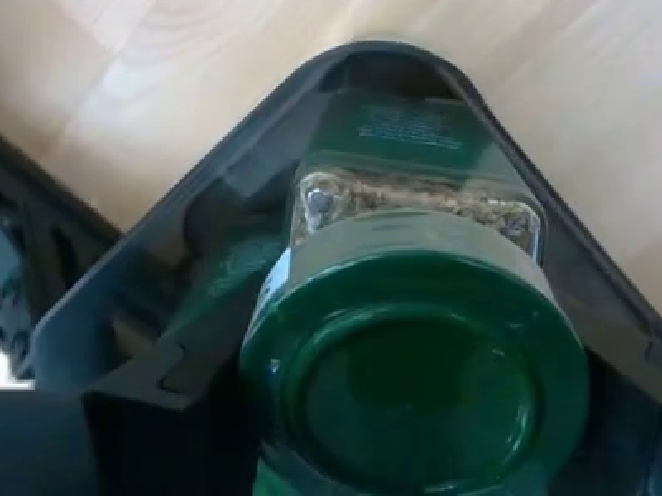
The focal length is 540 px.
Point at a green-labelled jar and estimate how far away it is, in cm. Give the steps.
Position in the image: (412, 371)
Opposite edges: (242, 352), (583, 352)
Size in pixels = 583 - 242 = 341 px
Physical size ~ 4.4 cm
Depth = focal length * physical size / size in pixels = 540 * 4.4 / 341 = 7.0 cm
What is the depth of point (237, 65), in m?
0.191
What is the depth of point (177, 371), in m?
0.065
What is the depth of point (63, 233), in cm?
20.7
